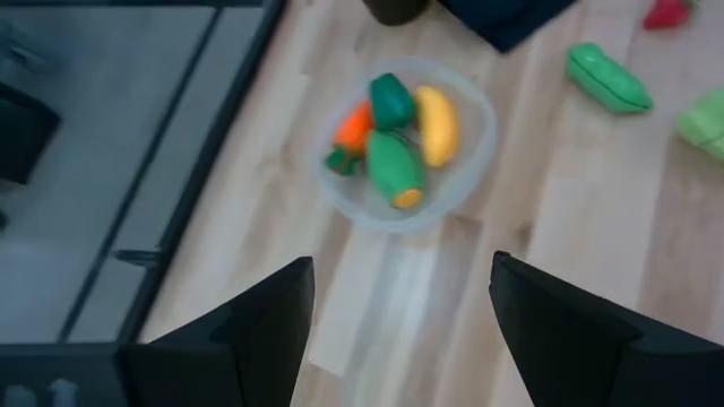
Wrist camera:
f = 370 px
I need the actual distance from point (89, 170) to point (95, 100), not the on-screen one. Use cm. The distance separating point (89, 170) and point (95, 100) is roughly 48.3 centimetres.
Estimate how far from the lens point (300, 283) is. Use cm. Looking through the camera, point (300, 283) is about 8.9 centimetres away.
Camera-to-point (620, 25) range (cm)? Point (620, 25) lies at roughly 36.7 centimetres from the camera.
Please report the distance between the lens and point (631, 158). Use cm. From the viewpoint of this photo, point (631, 158) is 32.6 centimetres away.
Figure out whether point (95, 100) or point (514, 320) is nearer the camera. Comparing point (514, 320) with point (95, 100), the nearer to the camera is point (514, 320).
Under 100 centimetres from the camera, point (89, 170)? no
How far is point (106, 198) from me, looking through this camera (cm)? The camera sees point (106, 198) at a depth of 184.2 centimetres.
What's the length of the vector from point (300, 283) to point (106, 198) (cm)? The distance of point (300, 283) from point (106, 198) is about 218.1 centimetres.
